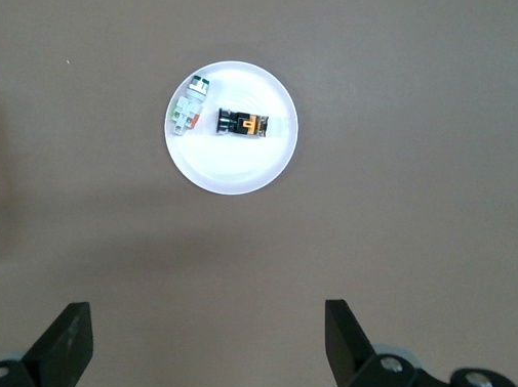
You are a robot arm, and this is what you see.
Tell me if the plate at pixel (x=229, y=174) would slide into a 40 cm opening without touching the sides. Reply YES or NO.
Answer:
YES
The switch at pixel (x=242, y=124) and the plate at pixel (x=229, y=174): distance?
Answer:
8.2 cm
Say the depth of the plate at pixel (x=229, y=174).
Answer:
57.0 cm
